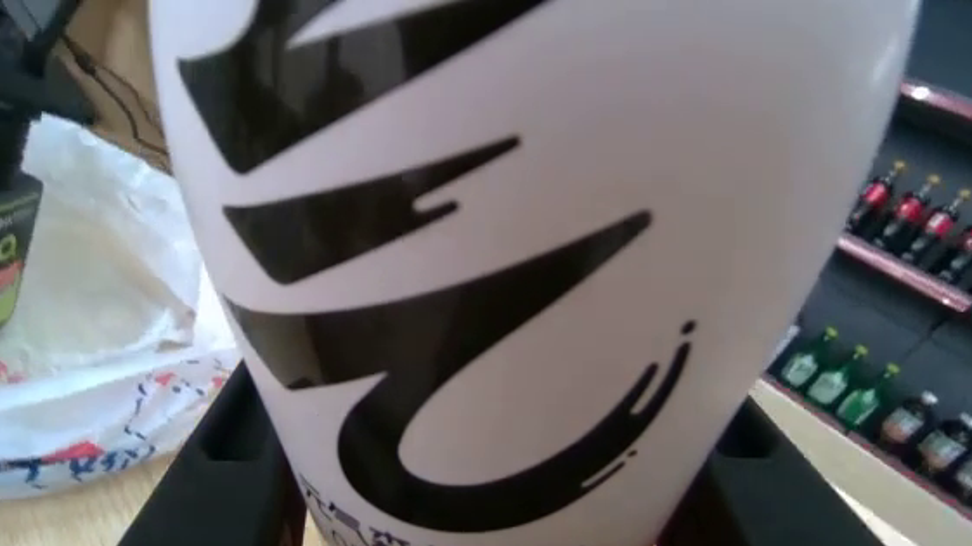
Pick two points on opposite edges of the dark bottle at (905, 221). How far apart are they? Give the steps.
True size ≈ 25.6 cm
Edges: (887, 248), (937, 175)
Size in pixels = √((937 − 887)² + (248 − 175)²) = 88 px
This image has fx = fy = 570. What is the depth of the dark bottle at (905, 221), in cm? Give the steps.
Depth = focal length × true size ÷ size in pixels = 570 × 25.6 ÷ 88 = 165.8 cm
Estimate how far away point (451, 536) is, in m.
0.069
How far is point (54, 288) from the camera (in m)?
0.393
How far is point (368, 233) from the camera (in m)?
0.049
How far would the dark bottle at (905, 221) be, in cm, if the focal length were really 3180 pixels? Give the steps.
Depth = focal length × true size ÷ size in pixels = 3180 × 25.6 ÷ 88 = 925.1 cm
